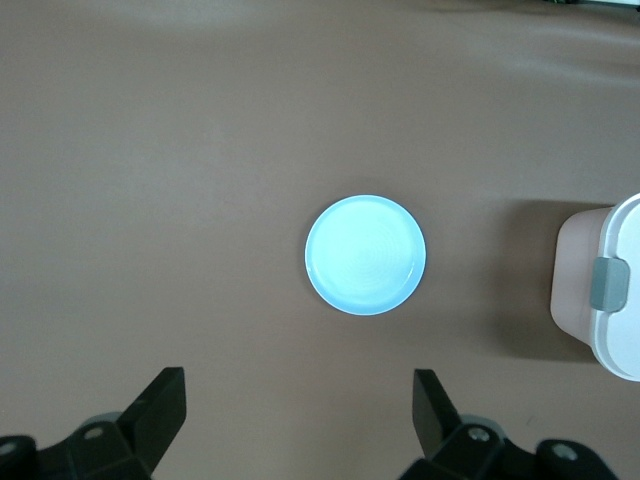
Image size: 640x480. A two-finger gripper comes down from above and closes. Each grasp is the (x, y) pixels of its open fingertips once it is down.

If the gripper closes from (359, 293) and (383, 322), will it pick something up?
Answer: No

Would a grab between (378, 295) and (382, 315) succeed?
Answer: Yes

